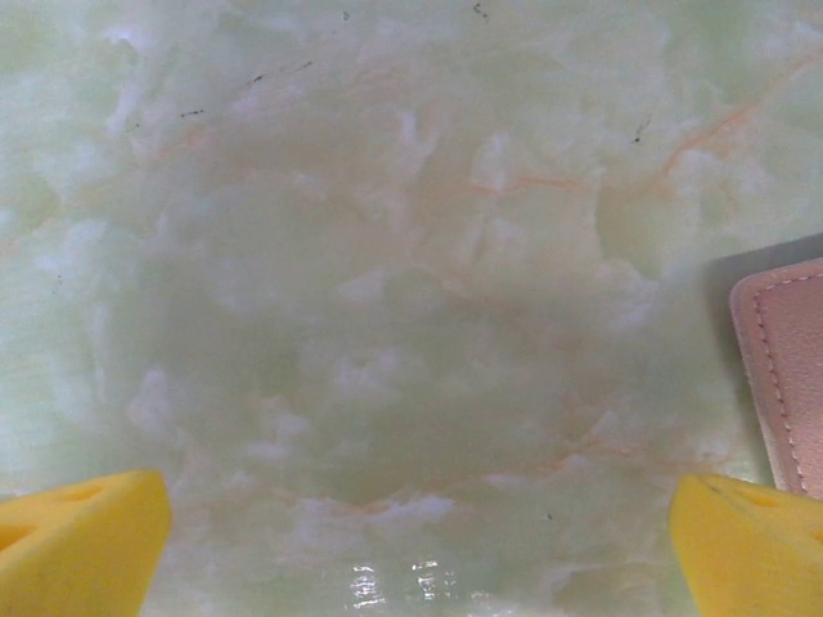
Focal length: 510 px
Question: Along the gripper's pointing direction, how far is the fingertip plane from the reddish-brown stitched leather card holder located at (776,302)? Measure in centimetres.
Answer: 2.1 centimetres.

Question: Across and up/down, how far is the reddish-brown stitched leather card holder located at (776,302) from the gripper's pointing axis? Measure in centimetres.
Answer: Move 7.2 centimetres right and 2.4 centimetres up.

